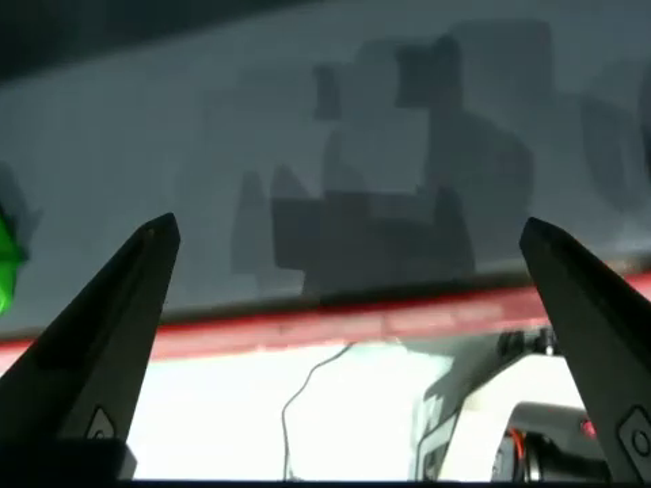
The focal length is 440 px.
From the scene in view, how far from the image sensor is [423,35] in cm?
19.3

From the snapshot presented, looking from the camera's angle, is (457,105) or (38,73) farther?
(38,73)

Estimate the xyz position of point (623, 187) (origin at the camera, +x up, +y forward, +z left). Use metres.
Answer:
(0.022, 0.175, -0.117)

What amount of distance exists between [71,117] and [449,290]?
0.672 feet

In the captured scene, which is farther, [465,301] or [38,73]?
[38,73]

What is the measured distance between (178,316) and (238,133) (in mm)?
90

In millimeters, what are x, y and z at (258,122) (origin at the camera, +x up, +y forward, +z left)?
(56, 206, 31)

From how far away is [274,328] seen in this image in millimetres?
201

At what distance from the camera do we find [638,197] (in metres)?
0.174

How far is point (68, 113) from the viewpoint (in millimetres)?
227

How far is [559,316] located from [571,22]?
137 millimetres

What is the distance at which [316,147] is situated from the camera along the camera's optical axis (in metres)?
0.200

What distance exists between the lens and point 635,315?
0.090 meters

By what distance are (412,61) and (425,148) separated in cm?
3.9

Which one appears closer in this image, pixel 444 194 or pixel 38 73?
pixel 444 194

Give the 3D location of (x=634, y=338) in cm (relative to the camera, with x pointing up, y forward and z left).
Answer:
(-1.8, 8.5, -5.9)

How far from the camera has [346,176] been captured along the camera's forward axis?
19.6 cm

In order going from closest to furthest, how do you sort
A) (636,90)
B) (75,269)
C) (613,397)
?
(613,397) < (636,90) < (75,269)

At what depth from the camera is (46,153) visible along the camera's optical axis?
0.228 meters

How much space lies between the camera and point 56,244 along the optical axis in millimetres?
223

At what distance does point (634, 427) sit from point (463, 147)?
0.129 m

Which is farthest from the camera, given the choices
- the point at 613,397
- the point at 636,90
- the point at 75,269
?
the point at 75,269

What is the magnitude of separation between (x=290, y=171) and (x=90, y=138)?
0.107 meters
